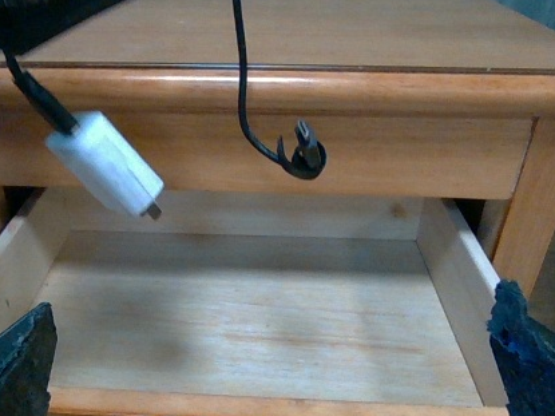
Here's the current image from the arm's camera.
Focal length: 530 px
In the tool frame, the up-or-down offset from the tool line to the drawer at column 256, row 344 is 23 centimetres down.
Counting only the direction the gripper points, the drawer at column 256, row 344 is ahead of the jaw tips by 22 centimetres.
